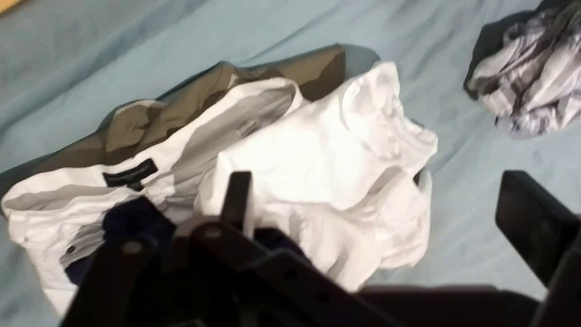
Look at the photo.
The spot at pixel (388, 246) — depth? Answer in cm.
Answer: Seen from the camera, the spot at pixel (388, 246) lies at a depth of 58.4 centimetres.
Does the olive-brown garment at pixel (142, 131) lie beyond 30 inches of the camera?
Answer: no
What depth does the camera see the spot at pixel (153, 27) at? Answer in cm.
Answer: The spot at pixel (153, 27) is at a depth of 47.9 centimetres.
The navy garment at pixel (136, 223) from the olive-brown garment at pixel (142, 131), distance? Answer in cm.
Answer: The straight-line distance between the navy garment at pixel (136, 223) and the olive-brown garment at pixel (142, 131) is 10.4 centimetres.
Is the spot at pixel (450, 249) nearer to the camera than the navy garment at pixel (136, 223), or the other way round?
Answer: Of the navy garment at pixel (136, 223) and the spot at pixel (450, 249), the one in front from the camera's view is the navy garment at pixel (136, 223).
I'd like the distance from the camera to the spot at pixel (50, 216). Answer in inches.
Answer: The depth of the spot at pixel (50, 216) is 19.7 inches.
